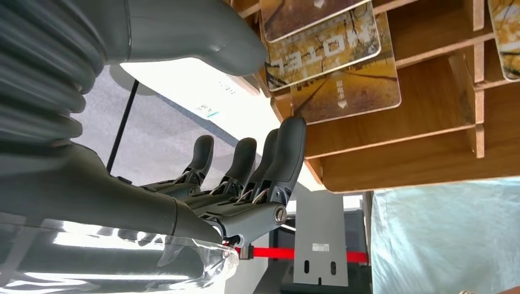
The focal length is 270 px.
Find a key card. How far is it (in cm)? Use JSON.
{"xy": [331, 43], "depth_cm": 12.2}
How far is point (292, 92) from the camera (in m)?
0.154
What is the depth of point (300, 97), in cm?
15.1
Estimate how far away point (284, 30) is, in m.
0.118
